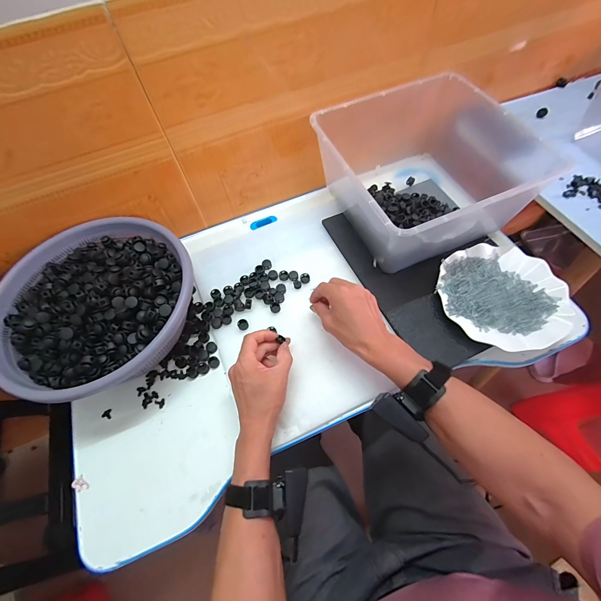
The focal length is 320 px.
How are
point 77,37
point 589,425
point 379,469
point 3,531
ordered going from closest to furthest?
point 77,37 → point 379,469 → point 3,531 → point 589,425

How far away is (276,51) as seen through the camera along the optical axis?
451 millimetres

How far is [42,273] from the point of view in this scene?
0.50m

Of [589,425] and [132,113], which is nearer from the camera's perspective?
[132,113]

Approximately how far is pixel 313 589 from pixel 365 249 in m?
0.51

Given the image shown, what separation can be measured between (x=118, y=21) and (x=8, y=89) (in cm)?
15.3

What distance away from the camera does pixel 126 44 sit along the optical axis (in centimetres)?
38.2

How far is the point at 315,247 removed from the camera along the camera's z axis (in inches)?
23.32

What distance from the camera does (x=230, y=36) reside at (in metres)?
0.42

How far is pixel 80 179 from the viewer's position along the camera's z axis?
490 mm

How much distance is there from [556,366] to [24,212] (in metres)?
1.51

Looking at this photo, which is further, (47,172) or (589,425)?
(589,425)

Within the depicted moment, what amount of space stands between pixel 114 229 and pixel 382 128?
0.56 metres

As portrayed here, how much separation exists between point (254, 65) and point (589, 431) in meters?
1.62

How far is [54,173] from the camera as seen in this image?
46.8 cm

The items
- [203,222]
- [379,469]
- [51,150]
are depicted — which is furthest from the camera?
[203,222]

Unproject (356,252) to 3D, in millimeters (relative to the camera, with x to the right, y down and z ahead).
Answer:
(102, -86, 571)

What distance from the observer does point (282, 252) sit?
0.59m

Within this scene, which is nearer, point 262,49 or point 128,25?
point 128,25

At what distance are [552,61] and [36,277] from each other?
3.726 feet

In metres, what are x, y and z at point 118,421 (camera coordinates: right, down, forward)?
(-0.272, 0.181, 0.474)

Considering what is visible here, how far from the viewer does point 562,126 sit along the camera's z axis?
0.65 metres

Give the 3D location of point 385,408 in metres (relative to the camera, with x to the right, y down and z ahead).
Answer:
(0.106, 0.135, 0.396)
